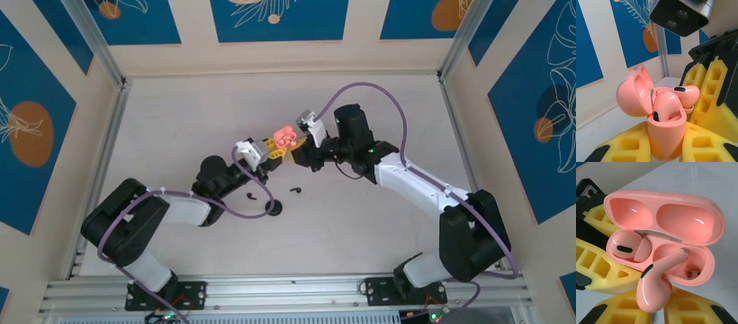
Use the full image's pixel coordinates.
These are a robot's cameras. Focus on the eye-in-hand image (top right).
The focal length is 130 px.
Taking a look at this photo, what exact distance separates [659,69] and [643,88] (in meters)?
0.754

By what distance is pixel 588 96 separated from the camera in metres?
0.511

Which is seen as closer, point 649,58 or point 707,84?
point 707,84

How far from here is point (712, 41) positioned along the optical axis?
0.121m

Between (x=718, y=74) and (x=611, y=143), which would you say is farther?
(x=718, y=74)

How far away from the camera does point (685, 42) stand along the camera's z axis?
712mm

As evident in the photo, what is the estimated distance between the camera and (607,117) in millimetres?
503

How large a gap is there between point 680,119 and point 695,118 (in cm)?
3.3

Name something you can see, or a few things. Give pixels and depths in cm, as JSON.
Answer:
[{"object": "pink charging case", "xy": [666, 135], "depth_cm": 6.3}]

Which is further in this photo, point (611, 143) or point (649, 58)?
point (649, 58)

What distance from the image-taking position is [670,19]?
0.106m

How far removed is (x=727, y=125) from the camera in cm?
7.9

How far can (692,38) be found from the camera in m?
0.682

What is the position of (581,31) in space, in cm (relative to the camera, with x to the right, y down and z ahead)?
(-26.1, -17.1, 47.4)

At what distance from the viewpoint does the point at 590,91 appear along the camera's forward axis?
516mm

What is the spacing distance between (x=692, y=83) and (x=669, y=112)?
0.184ft

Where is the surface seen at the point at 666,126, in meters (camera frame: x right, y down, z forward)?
(0.004, 0.021, 0.061)

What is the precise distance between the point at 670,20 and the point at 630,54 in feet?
1.858
